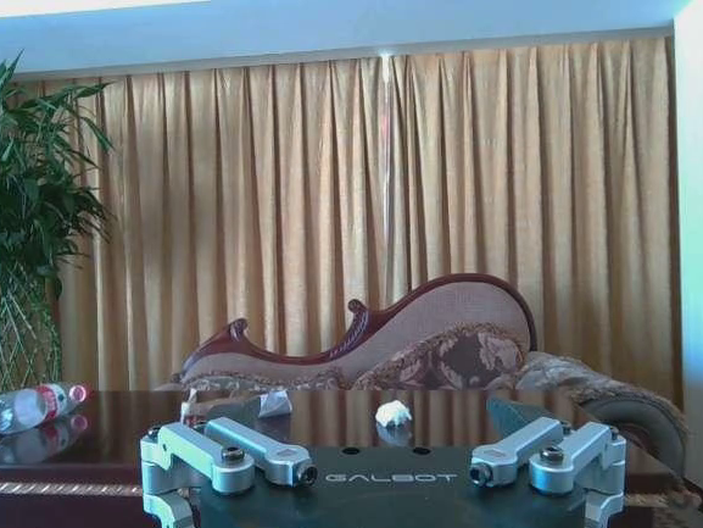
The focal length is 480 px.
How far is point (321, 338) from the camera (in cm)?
281.3
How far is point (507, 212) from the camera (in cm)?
273.4
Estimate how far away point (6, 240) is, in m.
2.130
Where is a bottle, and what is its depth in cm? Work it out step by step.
Position in the image: (34, 406)
Edges: (34, 387), (42, 424)
Apparent span = √((42 − 34)² + (424 − 387)²) = 38 px
Real span ≈ 6.6 cm
Depth = focal length × real span / apparent span = 480 × 6.6 / 38 = 83.4 cm
